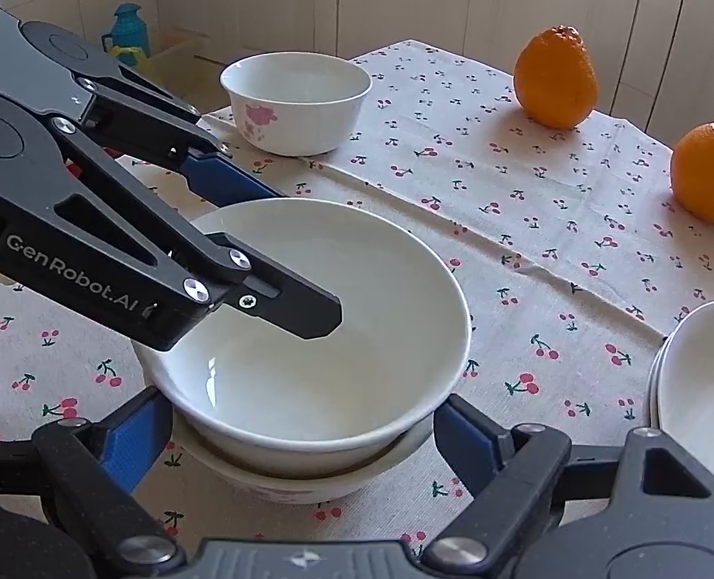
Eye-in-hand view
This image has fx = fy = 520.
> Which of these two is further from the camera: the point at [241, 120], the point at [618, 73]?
the point at [618, 73]
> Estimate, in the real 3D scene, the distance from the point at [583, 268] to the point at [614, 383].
0.089 m
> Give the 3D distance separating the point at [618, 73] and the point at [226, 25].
1.214 m
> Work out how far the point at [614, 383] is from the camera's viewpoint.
0.251 m
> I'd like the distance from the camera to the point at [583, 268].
0.314 m
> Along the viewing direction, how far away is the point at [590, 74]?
0.407 m
